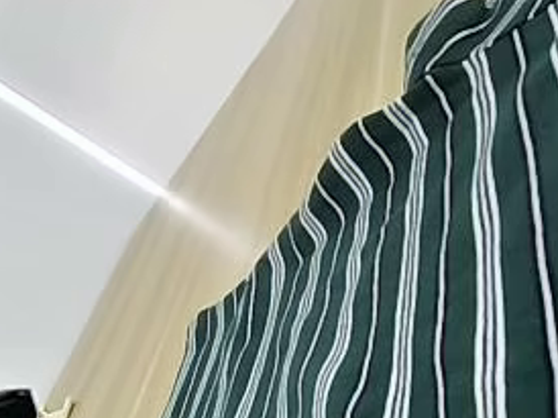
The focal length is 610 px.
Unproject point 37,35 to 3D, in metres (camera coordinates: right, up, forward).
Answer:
(-0.317, 0.221, 0.896)

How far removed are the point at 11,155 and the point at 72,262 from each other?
17.0cm

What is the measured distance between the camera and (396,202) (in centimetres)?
26.7

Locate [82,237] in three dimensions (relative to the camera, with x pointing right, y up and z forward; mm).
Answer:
(-279, -44, 902)

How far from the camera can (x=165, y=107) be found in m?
0.924

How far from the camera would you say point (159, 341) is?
504 mm

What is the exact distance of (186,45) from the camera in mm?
868

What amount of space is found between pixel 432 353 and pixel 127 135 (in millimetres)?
834

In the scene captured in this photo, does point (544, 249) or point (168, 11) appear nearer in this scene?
point (544, 249)

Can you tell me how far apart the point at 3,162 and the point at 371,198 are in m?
0.745

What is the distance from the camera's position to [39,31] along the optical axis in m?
0.892

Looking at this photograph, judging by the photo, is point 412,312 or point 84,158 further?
point 84,158

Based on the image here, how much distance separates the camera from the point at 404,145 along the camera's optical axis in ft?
0.943

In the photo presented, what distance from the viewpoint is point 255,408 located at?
27.8cm

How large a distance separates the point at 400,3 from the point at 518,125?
9.57 inches

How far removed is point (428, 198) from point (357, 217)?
57 millimetres

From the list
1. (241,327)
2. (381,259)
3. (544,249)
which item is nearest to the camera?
(544,249)

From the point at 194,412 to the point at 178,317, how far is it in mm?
159

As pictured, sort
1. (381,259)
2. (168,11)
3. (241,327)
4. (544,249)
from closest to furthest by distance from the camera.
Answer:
(544,249) → (381,259) → (241,327) → (168,11)

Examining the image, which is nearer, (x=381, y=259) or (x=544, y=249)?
(x=544, y=249)

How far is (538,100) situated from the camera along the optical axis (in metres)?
0.209

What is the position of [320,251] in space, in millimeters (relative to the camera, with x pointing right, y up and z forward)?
(21, -22, 312)

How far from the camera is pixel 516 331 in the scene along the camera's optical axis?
15.8cm
